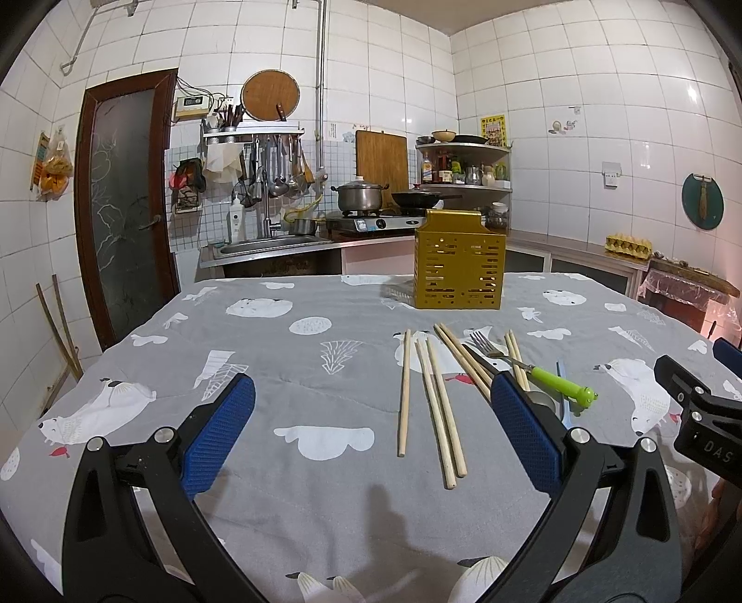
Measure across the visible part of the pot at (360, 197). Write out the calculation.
True size ≈ 23.8 cm
Opposite edges: (338, 198), (382, 193)
Size in pixels = sqrt((382 - 338)^2 + (198 - 193)^2) = 44 px
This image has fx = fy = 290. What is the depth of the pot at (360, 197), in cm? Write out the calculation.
Distance = focal length * true size / size in pixels = 290 * 23.8 / 44 = 156.9 cm
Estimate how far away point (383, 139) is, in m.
1.82
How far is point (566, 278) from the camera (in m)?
0.64
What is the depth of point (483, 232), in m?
0.51
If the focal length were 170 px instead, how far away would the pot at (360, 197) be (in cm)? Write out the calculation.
Distance = focal length * true size / size in pixels = 170 * 23.8 / 44 = 92.0 cm
